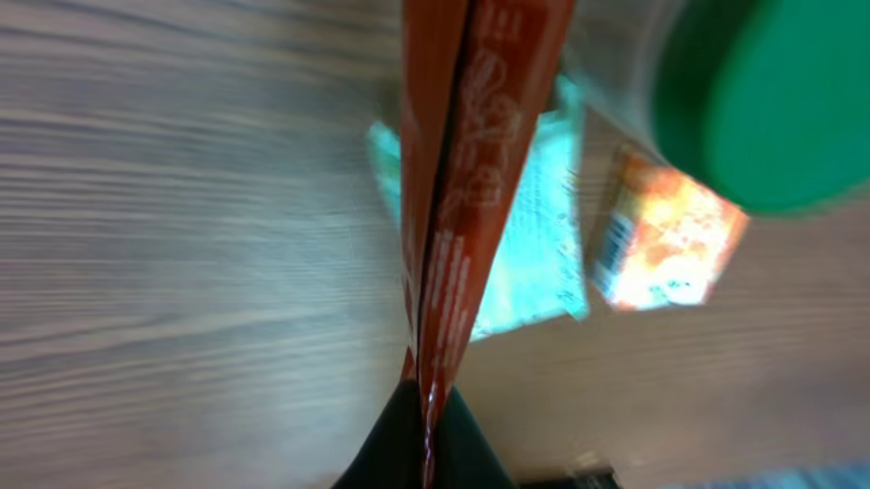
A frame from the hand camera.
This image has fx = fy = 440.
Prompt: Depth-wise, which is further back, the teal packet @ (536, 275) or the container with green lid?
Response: The teal packet.

